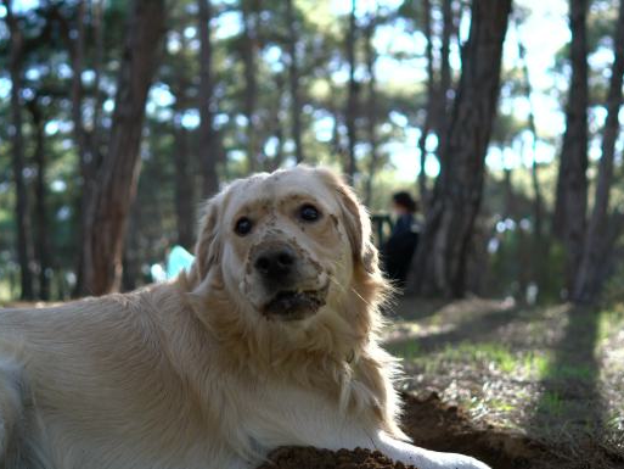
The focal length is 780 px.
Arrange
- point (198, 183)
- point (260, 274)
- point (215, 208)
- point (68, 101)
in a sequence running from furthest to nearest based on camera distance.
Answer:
1. point (198, 183)
2. point (68, 101)
3. point (215, 208)
4. point (260, 274)

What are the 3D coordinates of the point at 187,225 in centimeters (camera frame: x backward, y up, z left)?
(-2616, 28, 415)

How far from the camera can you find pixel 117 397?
3.12 meters

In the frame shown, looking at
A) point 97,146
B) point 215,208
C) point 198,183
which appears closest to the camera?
point 215,208

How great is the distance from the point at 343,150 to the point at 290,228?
27976 mm

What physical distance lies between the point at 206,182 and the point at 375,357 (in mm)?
13460

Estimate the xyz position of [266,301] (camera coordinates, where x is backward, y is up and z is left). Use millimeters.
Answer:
(-2995, -256, 172)

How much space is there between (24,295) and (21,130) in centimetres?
445

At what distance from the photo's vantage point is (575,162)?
15028mm

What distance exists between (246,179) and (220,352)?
2.63 ft

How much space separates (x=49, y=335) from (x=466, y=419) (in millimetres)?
2170

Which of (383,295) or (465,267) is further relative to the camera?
(465,267)

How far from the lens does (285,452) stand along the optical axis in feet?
9.84

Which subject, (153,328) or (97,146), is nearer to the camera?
(153,328)

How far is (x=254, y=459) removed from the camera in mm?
3082

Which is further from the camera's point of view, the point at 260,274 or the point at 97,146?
the point at 97,146

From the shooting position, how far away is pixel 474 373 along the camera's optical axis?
5.50 m

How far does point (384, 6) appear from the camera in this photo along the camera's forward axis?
28560mm

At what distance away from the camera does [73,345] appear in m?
3.20

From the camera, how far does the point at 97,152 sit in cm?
1441

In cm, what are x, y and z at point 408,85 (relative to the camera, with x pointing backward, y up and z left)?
(-3536, 668, -433)

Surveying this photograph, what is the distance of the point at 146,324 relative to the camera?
11.2 ft

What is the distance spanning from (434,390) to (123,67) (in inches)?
254
